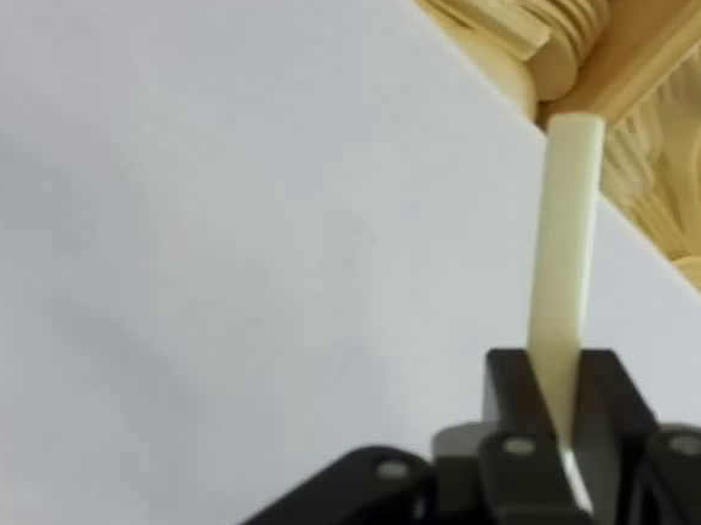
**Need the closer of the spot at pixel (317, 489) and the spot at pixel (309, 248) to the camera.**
the spot at pixel (317, 489)

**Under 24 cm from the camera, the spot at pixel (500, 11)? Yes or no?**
no

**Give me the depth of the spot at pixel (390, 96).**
24.3 cm

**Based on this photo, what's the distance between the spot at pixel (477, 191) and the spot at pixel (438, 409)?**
7.7 cm

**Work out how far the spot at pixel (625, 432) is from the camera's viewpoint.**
13.3 cm

